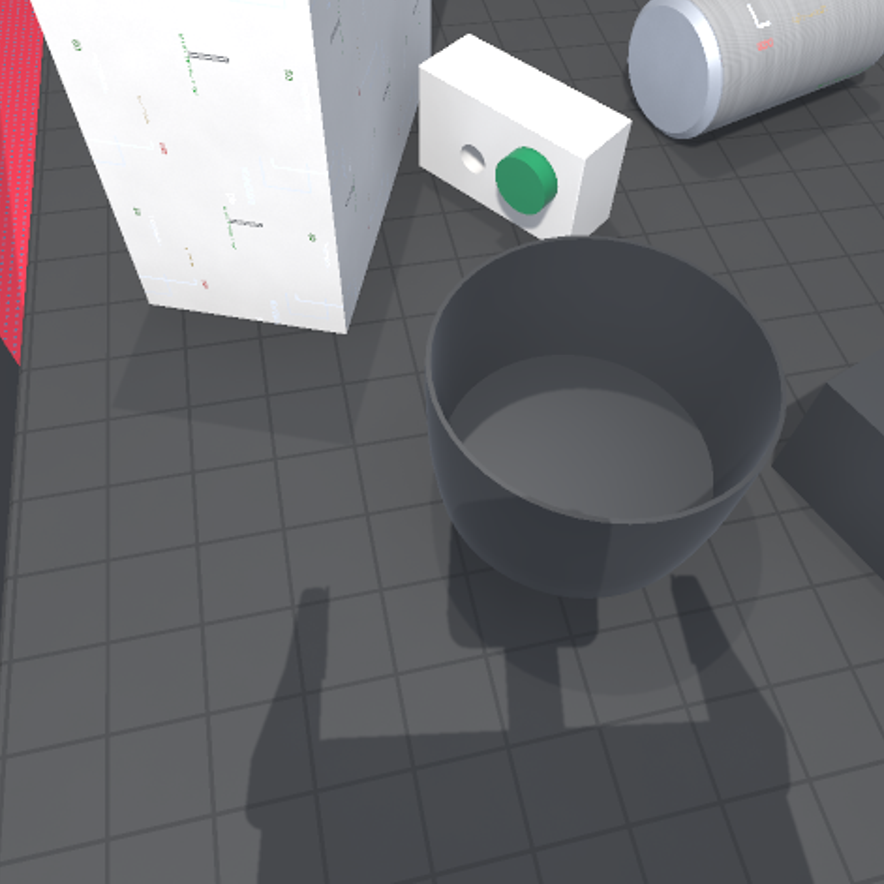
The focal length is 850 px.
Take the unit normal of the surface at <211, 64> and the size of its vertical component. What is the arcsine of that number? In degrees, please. 0 deg
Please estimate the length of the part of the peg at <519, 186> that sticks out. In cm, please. 0.9 cm
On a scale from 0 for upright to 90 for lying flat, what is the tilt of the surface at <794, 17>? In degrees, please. 49 deg
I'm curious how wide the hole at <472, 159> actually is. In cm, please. 1.4 cm
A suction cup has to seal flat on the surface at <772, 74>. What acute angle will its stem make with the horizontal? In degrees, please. 12 deg
